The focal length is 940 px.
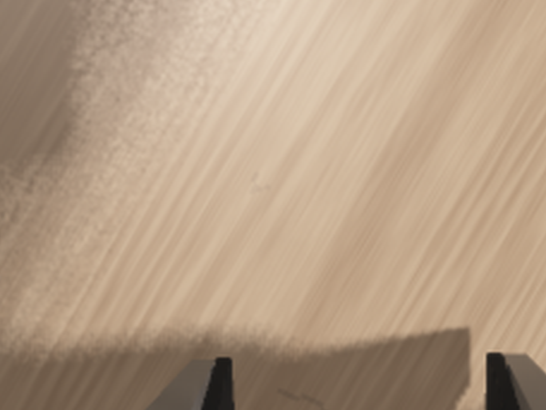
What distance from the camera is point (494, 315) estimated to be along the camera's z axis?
139 millimetres

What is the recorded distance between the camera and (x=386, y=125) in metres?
0.13

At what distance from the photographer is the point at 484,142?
132 millimetres

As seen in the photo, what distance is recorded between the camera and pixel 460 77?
0.13 meters

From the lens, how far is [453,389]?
140mm

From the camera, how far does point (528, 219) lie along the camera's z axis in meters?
0.14

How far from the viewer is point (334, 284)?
13.2 cm
